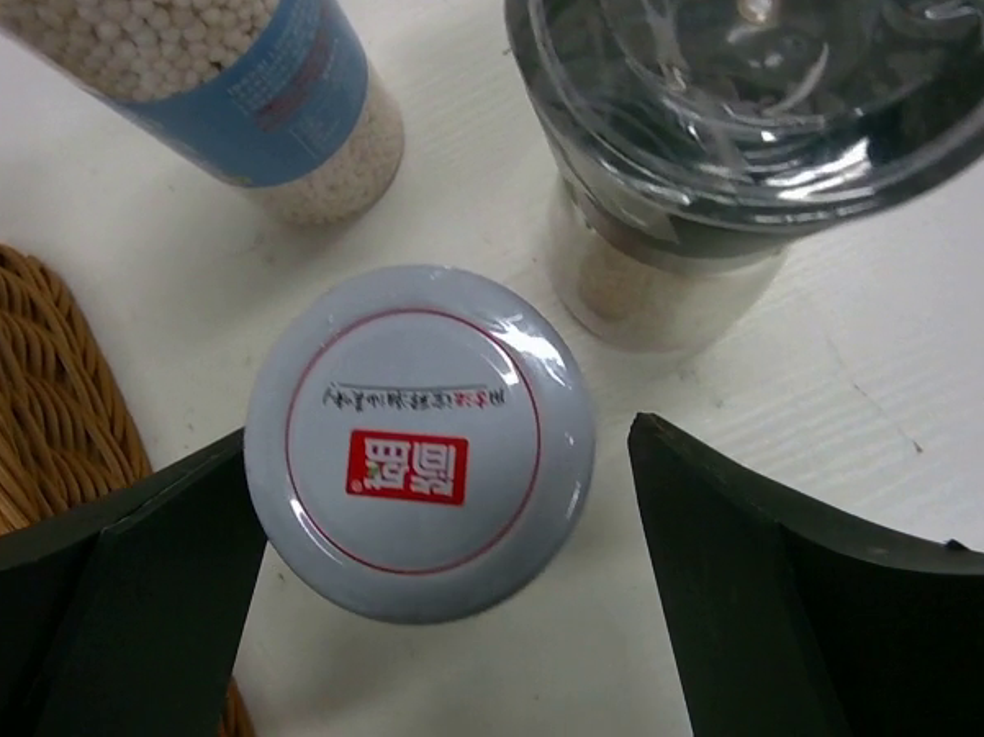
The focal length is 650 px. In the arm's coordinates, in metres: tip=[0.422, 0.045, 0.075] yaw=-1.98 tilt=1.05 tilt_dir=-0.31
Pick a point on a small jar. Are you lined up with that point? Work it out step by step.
Small jar: pixel (223, 49)
Spot straight below the gripper: (454, 433)
Gap right in the picture ≈ -0.036 m
Gap up in the picture ≈ 0.074 m
Picture right, in the arm's axes = (cos(yaw), sin(yaw)) = (cos(-1.98), sin(-1.98)) = (-0.398, -0.917)
Picture up, in the arm's axes = (-sin(yaw), cos(yaw)) = (0.917, -0.398)
Move = gap right × picture right + gap up × picture up = -0.036 × (-0.398, -0.917) + 0.074 × (0.917, -0.398) = (0.082, 0.004) m
Goal = tip + move = (0.422, 0.045) + (0.082, 0.004) = (0.504, 0.049) m
Distance to move = √(0.082² + 0.004²) = 0.082 m
Lined up (within 0.02 m)? 0.082 ≥ 0.02, so no
